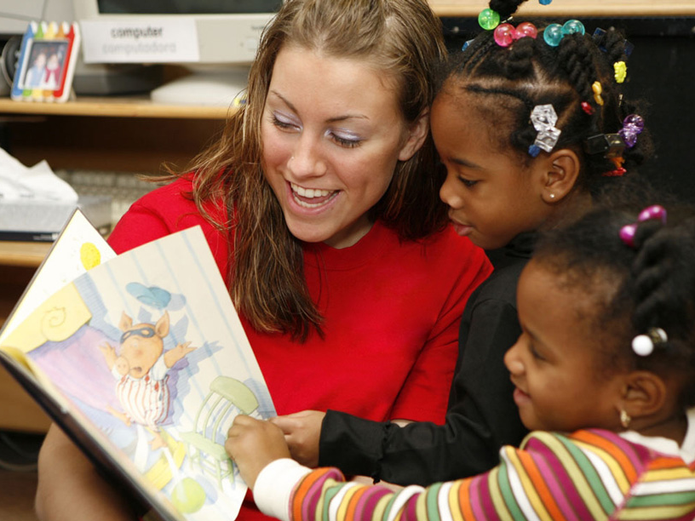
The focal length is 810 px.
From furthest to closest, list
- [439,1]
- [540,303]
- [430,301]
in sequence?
[439,1] → [430,301] → [540,303]

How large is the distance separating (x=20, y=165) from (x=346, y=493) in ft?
4.51

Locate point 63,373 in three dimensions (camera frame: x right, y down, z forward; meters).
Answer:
(-0.28, 0.11, 0.81)

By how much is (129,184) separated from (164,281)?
45.0 inches

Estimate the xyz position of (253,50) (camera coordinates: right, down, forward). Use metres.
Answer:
(-0.21, -0.47, 1.79)

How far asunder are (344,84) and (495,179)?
0.23m

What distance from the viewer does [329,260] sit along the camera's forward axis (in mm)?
1209

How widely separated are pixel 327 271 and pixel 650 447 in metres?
0.56

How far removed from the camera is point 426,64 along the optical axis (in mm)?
1147

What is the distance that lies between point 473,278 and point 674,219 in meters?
0.50

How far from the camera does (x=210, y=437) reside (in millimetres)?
972

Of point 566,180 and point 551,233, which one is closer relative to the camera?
point 551,233

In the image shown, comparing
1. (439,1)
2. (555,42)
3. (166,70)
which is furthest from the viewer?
(166,70)

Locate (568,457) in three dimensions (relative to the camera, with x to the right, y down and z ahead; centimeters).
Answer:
(21, 19, 76)

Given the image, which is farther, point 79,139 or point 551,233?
point 79,139

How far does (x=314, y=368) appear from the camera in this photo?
1.15m

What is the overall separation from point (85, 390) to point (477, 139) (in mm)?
569

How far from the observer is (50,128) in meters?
2.23

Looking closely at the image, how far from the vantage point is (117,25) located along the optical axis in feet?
5.96

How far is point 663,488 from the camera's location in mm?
748

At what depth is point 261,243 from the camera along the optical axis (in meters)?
1.15

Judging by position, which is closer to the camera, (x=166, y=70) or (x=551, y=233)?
(x=551, y=233)

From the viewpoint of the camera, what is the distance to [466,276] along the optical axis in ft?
4.12
